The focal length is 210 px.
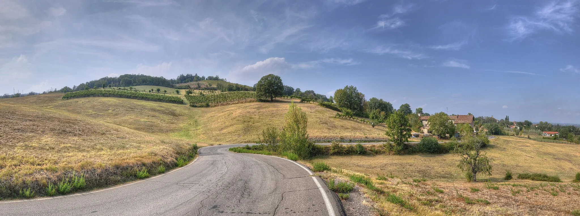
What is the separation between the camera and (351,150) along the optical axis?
38.9 m

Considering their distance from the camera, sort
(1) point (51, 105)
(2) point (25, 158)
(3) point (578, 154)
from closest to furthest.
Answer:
1. (2) point (25, 158)
2. (3) point (578, 154)
3. (1) point (51, 105)

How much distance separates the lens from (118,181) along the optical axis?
9617mm

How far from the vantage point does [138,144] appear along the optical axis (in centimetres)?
1878

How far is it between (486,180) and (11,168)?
35750 millimetres

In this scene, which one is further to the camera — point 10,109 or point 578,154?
point 578,154

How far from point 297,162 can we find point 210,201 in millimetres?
11832

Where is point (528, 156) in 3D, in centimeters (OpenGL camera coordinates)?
(4483, -909, -3950)

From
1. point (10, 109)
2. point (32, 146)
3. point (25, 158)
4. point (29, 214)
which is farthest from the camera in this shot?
point (10, 109)

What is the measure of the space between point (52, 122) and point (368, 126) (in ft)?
229

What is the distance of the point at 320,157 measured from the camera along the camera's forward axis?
36.2 m

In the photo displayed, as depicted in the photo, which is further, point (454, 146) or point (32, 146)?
point (454, 146)

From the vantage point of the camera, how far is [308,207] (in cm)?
603

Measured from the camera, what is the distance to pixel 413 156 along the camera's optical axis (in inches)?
1533

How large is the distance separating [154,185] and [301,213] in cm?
699

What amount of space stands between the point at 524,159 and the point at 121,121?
87.9 meters

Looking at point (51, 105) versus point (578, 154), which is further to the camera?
point (51, 105)

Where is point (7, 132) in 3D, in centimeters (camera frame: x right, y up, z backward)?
(-1846, -162, -1370)

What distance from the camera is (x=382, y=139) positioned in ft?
158

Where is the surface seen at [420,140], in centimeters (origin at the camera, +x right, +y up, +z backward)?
(2900, -724, -4644)

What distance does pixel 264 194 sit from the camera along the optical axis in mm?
7535

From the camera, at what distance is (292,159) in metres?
20.6

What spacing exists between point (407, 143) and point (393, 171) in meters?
19.3
